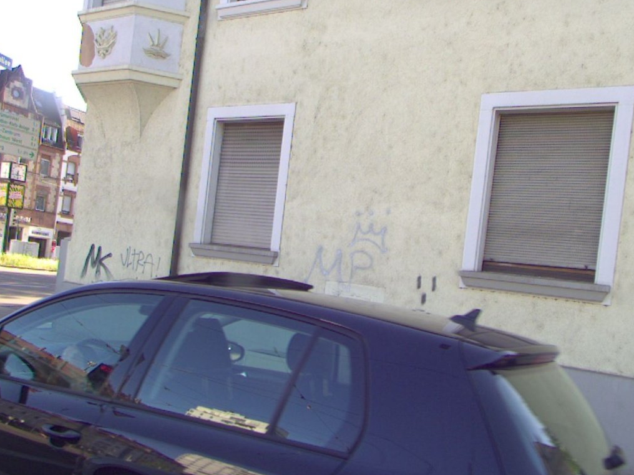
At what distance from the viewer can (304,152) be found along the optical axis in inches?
318

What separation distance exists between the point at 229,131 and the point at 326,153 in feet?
6.02

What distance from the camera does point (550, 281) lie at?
622 cm

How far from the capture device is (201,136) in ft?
29.7

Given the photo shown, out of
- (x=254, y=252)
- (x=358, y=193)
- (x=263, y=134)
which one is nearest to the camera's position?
(x=358, y=193)

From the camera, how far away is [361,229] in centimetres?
755

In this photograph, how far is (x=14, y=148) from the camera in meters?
10.9

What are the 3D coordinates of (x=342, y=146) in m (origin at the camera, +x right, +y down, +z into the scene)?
(0.31, -1.09, 7.80)

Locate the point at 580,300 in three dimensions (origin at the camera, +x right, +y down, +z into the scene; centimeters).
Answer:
(263, 61, 614)

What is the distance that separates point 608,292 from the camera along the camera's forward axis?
5960mm

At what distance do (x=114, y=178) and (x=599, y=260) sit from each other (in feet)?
23.9

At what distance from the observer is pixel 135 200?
9672mm

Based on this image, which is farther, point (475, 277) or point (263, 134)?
point (263, 134)

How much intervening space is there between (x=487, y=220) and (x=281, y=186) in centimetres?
275

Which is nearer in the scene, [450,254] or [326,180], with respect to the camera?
[450,254]

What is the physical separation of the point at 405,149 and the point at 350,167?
2.43ft

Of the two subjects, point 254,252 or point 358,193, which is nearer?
point 358,193

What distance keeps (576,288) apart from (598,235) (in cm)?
62

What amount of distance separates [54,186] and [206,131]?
6323 centimetres

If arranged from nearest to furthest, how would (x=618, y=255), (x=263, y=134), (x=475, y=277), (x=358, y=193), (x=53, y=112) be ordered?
1. (x=618, y=255)
2. (x=475, y=277)
3. (x=358, y=193)
4. (x=263, y=134)
5. (x=53, y=112)

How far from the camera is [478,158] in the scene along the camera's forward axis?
690 centimetres

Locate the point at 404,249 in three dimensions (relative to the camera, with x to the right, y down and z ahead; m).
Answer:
(1.03, 0.14, 7.24)

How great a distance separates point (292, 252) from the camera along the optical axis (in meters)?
8.04
